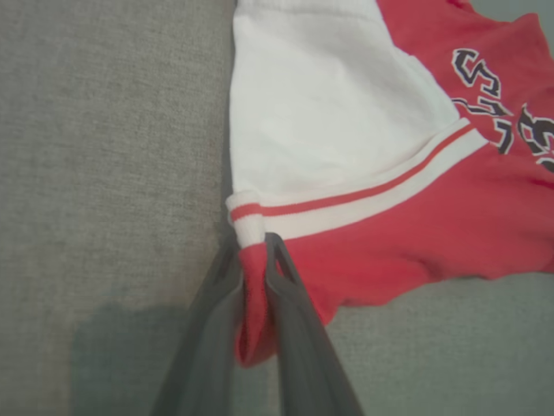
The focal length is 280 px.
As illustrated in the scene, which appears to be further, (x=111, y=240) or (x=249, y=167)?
(x=249, y=167)

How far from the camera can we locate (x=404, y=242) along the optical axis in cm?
13.4

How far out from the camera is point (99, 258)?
0.091 metres

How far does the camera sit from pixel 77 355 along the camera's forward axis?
82 mm

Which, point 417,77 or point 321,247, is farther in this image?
point 417,77

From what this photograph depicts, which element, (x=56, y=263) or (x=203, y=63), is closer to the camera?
(x=56, y=263)

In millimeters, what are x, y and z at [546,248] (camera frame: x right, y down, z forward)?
(161, 24, 171)

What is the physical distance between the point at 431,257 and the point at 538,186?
10.8 centimetres

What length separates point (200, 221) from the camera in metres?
0.108

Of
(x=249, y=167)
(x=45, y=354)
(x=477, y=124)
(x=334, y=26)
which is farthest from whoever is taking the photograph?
(x=477, y=124)

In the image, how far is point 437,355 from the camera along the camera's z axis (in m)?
0.144

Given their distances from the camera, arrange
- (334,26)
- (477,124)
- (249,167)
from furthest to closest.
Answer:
1. (477,124)
2. (334,26)
3. (249,167)

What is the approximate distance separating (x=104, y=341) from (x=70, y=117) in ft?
0.266

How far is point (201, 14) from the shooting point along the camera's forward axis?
0.449 feet

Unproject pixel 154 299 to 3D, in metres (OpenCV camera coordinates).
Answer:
(-0.043, 0.032, 0.095)

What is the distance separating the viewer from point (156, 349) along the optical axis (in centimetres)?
9.1

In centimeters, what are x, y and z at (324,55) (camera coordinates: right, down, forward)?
(2.4, -7.9, 15.0)

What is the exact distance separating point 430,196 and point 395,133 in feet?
0.121

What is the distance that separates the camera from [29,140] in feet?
0.300

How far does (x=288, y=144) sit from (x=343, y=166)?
0.028 meters

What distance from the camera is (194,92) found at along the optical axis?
0.122 metres

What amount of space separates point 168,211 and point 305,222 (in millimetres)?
55
